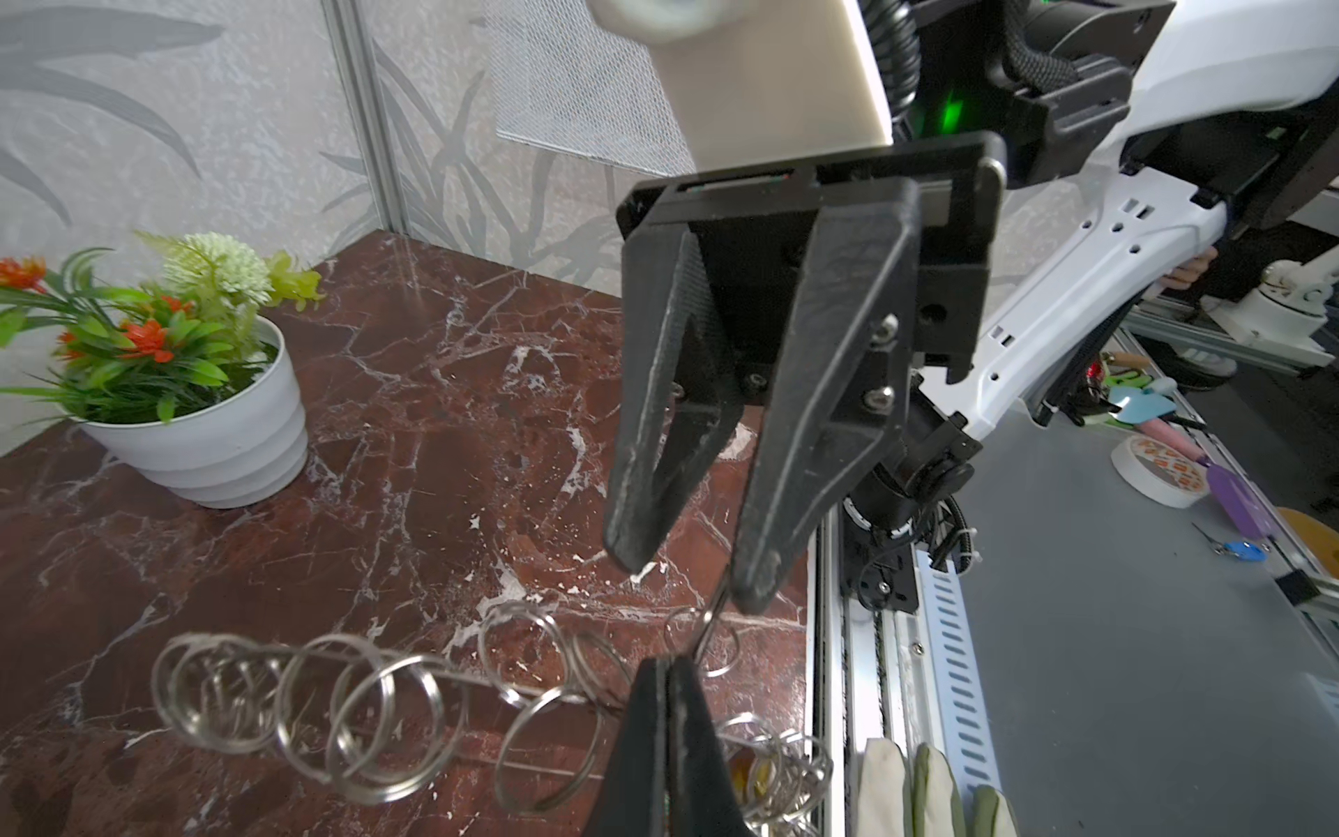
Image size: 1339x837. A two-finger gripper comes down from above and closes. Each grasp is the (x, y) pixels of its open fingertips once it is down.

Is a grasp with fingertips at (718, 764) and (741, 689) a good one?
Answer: No

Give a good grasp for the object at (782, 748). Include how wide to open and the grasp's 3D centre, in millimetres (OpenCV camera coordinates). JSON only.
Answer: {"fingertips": [[772, 796], [789, 716]], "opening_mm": 51, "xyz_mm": [82, 227, 337]}

